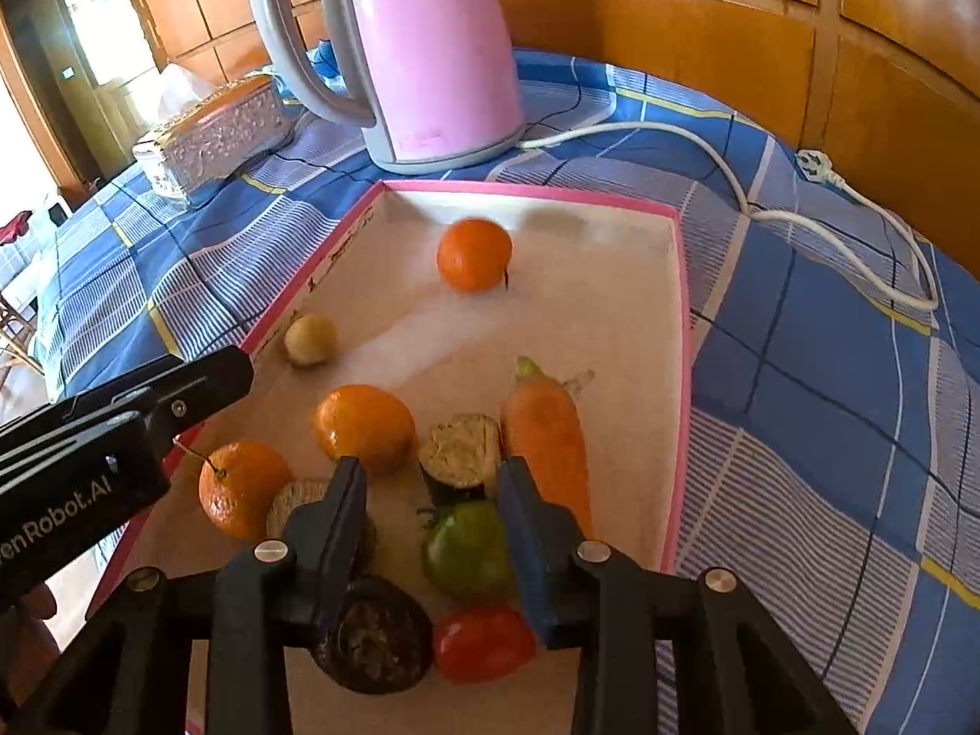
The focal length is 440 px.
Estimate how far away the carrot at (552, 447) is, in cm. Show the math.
Actual span ≈ 2.7 cm
Edge pixels: (506, 453), (584, 443)
Apparent span = √((584 - 506)² + (453 - 443)²) = 79 px
Depth = focal length × actual span / apparent span = 440 × 2.7 / 79 = 15.0 cm
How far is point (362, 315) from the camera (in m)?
0.227
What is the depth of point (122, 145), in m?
2.819
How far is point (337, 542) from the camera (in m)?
0.082
